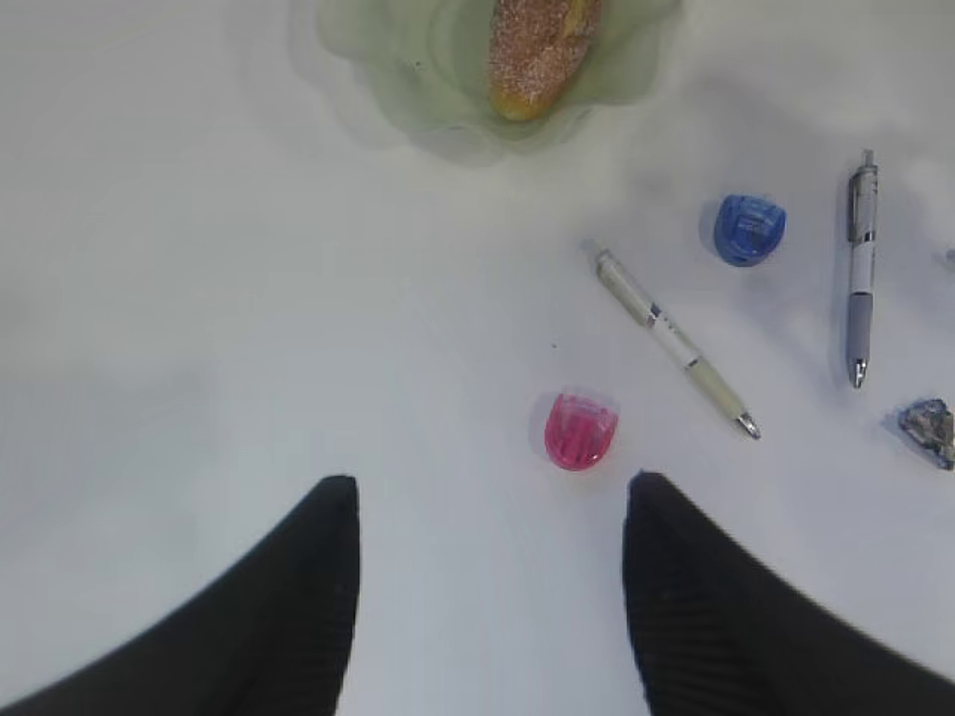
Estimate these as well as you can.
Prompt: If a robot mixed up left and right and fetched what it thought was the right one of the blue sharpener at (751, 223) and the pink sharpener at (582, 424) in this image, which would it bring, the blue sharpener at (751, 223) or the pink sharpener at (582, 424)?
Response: The pink sharpener.

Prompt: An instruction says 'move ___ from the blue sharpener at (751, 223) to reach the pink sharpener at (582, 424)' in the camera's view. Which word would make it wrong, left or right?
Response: Right.

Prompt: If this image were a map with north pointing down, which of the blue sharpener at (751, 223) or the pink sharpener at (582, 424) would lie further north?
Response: The pink sharpener.

